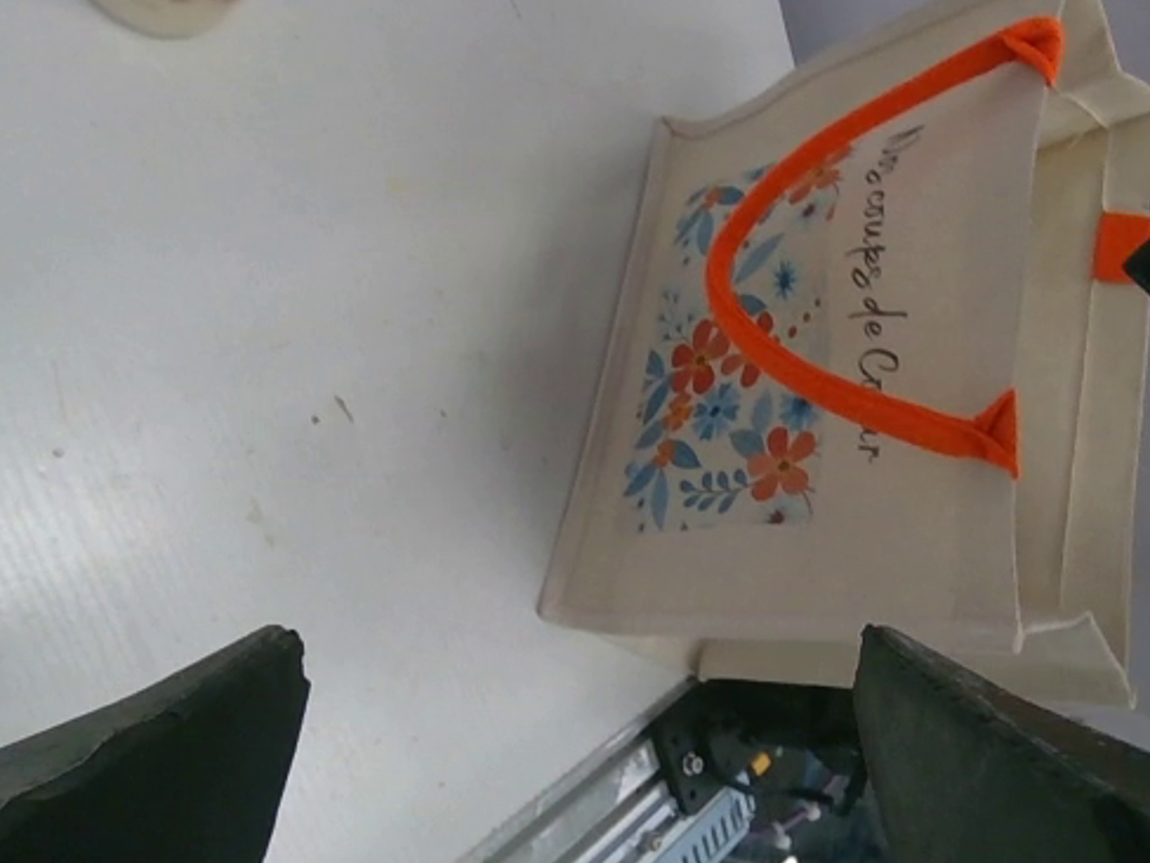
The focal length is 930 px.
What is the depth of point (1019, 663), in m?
0.43
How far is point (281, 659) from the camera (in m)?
0.14
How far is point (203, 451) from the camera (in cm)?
38.9
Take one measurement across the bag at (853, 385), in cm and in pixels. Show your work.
Real size: about 35.3 cm
Edges: (833, 681), (877, 34)
Apparent size = sqrt((877 - 833)^2 + (681 - 34)^2) = 648 px
